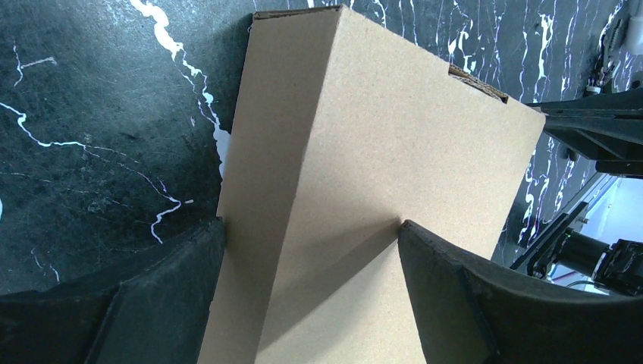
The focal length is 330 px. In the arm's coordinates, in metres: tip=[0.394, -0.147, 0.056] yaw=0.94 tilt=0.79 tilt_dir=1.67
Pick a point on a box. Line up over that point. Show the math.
Box: pixel (378, 140)
Spot straight below the gripper: (310, 224)
Error right in the picture ≈ 0.010 m
Error up in the picture ≈ 0.043 m
Picture right, in the arm's axes = (cos(yaw), sin(yaw)) = (cos(0.94), sin(0.94)) = (0.590, 0.808)
Picture up, in the arm's axes = (-sin(yaw), cos(yaw)) = (-0.808, 0.590)
Move = error right × picture right + error up × picture up = 0.010 × (0.590, 0.808) + 0.043 × (-0.808, 0.590) = (-0.029, 0.033) m
Goal = tip + move = (0.394, -0.147) + (-0.029, 0.033) = (0.365, -0.114) m
Length of the move = √((-0.029)² + 0.033²) = 0.044 m
Lined up to begin with (within 0.02 m)? 0.044 ≥ 0.02, so no
